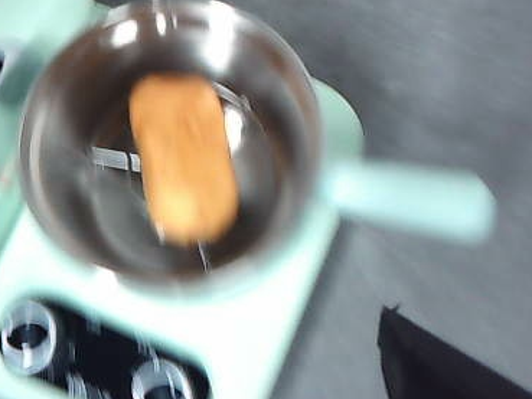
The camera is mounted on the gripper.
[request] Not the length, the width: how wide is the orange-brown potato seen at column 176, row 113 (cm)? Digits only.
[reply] 4.4
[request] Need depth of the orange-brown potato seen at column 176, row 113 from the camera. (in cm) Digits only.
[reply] 32.4
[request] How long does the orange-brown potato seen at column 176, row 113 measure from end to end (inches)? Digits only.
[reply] 3.5
